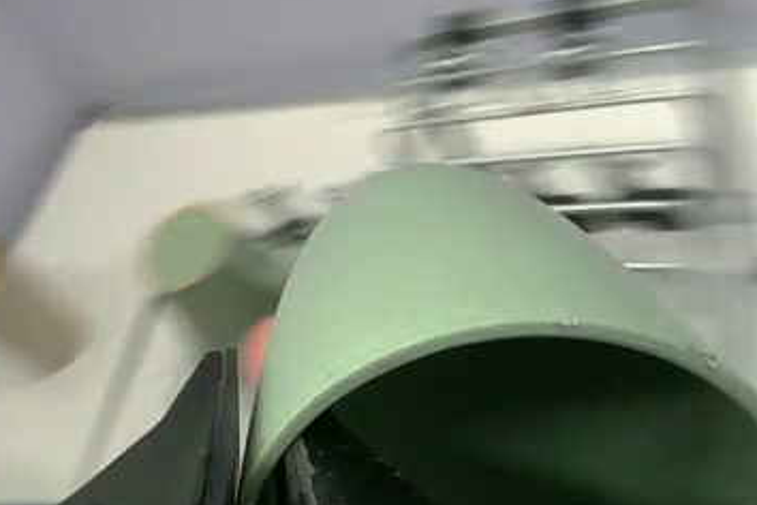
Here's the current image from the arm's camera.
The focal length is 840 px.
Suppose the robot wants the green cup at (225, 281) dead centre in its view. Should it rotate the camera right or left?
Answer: left
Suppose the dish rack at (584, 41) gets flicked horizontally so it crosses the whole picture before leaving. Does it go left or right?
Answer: left
